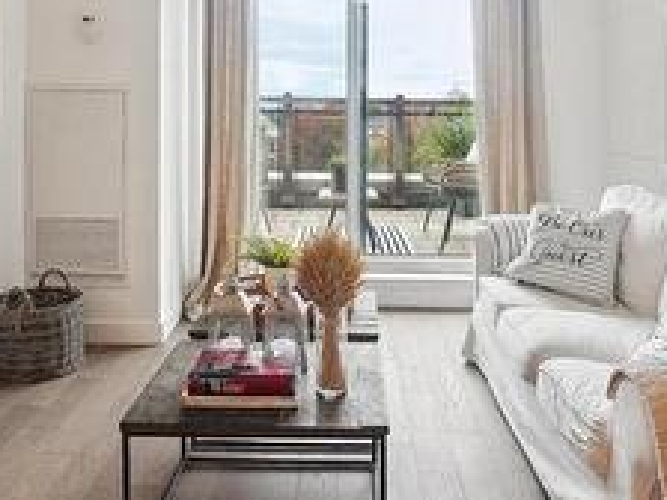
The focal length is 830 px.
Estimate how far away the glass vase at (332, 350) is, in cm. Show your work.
Endpoints: (332, 312), (332, 401)
True size ≈ 23.0 cm
Apparent size = 401 - 312 = 89 px
Depth = focal length * true size / apparent size = 830 * 23.0 / 89 = 214.5 cm
